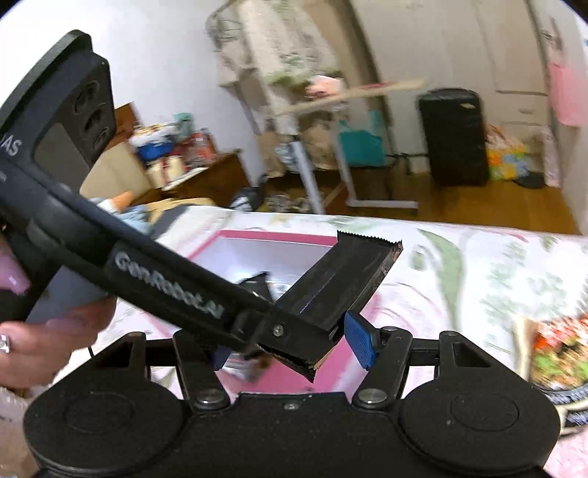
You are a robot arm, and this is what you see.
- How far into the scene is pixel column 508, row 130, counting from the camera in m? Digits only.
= 1.09
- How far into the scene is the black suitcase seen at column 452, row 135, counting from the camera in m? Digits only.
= 1.14
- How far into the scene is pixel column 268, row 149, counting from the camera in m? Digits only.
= 1.81
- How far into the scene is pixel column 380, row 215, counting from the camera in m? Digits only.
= 1.33
